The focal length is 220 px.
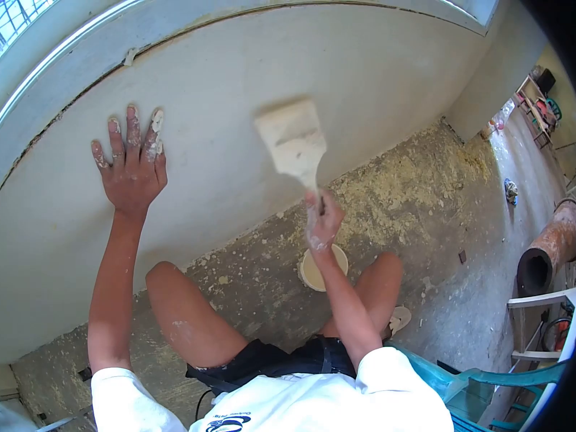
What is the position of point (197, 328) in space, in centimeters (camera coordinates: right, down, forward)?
(-17.9, 23.2, 38.2)

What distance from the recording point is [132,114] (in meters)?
0.17

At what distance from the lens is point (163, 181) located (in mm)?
261

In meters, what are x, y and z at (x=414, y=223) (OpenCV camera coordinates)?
(0.569, 0.030, 0.870)

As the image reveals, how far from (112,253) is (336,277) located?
0.36 m

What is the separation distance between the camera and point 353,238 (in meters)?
0.83

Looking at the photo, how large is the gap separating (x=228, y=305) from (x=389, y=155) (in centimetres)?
95.1

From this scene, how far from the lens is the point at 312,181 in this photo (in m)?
0.36

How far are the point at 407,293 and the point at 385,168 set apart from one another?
1.801ft

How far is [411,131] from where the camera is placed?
0.99 meters

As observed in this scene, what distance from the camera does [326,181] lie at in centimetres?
87.2

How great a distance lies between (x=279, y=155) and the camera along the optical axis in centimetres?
31.1

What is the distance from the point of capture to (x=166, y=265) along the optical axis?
448 millimetres

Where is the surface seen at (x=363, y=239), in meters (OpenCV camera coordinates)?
(0.300, 0.092, 0.832)

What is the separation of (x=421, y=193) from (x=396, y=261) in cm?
53.7

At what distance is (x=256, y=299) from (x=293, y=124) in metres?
0.62

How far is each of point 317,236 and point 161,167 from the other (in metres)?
0.26

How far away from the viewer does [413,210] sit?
884mm
